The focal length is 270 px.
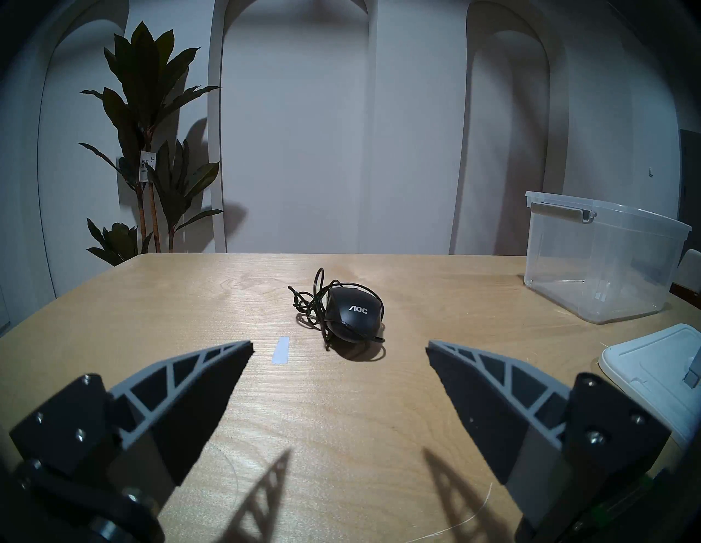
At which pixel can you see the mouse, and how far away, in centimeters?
[353, 314], 23.8 centimeters

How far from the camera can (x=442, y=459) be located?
14.6cm

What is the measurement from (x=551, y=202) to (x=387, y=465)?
16.19 inches

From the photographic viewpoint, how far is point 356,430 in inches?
6.58

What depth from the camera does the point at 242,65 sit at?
4.118 ft

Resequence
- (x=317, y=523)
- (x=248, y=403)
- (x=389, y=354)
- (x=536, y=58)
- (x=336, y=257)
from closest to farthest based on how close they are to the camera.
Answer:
(x=317, y=523) < (x=248, y=403) < (x=389, y=354) < (x=336, y=257) < (x=536, y=58)

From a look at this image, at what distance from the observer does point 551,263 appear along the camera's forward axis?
1.234ft

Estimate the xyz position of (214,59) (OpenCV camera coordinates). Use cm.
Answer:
(-64.7, -103.9, 113.3)

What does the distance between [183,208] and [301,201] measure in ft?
2.04

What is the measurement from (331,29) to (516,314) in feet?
5.46

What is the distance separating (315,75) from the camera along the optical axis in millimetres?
1318

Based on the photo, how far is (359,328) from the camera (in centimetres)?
23.2

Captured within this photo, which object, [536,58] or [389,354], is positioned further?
[536,58]

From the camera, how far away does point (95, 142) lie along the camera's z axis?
3.818 ft

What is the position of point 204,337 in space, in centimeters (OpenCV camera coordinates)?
(-14.6, 7.0, 26.4)

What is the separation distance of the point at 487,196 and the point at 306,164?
116.9 centimetres

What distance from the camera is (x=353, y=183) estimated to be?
59.37 inches

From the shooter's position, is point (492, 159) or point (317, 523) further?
point (492, 159)
